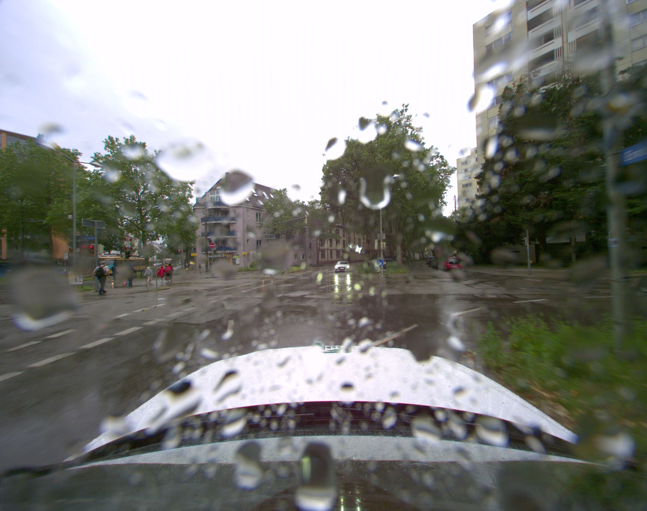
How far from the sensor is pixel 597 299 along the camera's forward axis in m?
19.6

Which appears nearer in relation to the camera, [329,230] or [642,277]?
[642,277]

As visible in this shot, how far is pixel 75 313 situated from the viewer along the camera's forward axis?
24.4ft

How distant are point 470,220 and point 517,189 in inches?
411

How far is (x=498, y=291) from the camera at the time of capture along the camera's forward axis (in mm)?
9406

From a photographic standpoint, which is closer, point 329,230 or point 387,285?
point 387,285

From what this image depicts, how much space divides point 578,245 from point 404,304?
2328cm

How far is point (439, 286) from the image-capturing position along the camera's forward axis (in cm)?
1200

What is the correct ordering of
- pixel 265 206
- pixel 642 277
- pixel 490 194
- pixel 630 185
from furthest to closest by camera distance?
pixel 265 206 → pixel 490 194 → pixel 630 185 → pixel 642 277

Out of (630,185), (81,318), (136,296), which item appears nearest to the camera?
(81,318)

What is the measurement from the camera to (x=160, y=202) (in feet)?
88.1

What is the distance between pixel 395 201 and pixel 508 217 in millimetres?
10699

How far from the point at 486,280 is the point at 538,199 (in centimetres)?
1542

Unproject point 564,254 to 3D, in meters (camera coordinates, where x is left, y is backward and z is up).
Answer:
(-31.25, -31.99, -0.11)

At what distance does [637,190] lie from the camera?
18.7m

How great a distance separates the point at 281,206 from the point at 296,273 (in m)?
20.1

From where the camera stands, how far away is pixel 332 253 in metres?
71.6

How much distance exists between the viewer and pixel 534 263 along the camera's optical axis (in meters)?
26.8

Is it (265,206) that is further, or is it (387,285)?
(265,206)

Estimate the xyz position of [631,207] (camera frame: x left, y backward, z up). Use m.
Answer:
(-21.59, -17.20, 3.24)

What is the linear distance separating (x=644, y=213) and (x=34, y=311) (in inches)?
1292

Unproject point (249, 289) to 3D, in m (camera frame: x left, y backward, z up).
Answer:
(6.98, -21.43, -3.08)

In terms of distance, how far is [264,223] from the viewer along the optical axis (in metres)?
49.9
